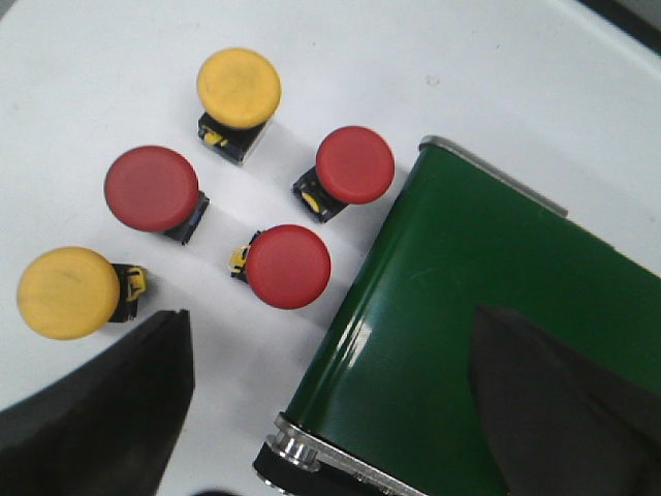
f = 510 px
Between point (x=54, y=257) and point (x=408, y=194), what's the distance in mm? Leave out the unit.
159

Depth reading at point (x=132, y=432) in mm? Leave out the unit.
82

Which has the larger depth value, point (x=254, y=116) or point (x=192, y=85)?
point (x=192, y=85)

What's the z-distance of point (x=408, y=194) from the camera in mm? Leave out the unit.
250

